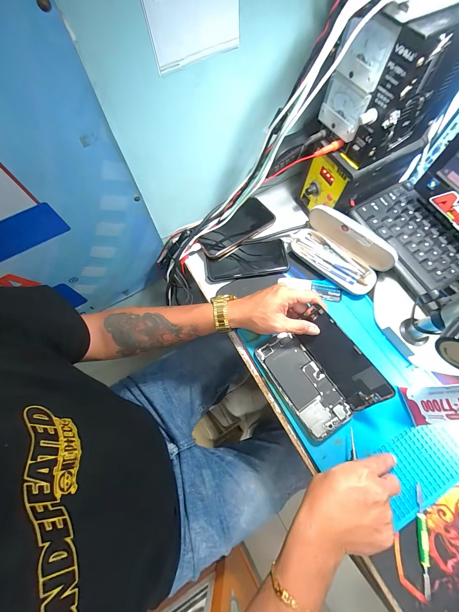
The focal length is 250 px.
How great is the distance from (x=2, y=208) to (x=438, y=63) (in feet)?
1.726

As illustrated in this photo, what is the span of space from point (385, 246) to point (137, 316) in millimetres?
409

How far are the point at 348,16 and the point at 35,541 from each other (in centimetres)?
53.4

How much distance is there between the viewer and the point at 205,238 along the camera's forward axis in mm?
498

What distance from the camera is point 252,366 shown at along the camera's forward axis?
417mm

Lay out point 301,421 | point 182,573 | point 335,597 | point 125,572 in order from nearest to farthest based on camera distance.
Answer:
point 125,572 → point 301,421 → point 182,573 → point 335,597

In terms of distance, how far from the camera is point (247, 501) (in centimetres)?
46.8

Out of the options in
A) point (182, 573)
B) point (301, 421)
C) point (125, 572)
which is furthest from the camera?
point (182, 573)

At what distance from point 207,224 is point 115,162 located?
0.546 feet

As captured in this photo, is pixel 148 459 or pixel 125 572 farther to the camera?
pixel 148 459

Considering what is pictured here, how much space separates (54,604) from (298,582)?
0.714ft

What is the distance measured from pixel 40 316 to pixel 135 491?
25.4 centimetres

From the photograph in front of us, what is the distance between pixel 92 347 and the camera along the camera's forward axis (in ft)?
1.253

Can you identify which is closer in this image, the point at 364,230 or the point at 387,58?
the point at 387,58

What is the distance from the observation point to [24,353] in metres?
0.259

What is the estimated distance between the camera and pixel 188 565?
432 mm

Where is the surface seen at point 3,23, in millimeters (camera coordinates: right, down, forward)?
(-173, -217, 195)

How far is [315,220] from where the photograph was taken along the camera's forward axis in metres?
0.455

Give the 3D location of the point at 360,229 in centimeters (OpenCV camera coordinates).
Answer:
(21.0, -12.3, 40.7)

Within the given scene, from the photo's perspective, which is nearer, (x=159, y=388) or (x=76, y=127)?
(x=76, y=127)

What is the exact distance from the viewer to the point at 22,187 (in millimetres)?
293

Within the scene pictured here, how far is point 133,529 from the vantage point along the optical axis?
300 mm

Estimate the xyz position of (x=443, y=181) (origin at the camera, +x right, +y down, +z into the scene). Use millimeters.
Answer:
(317, -183, 375)
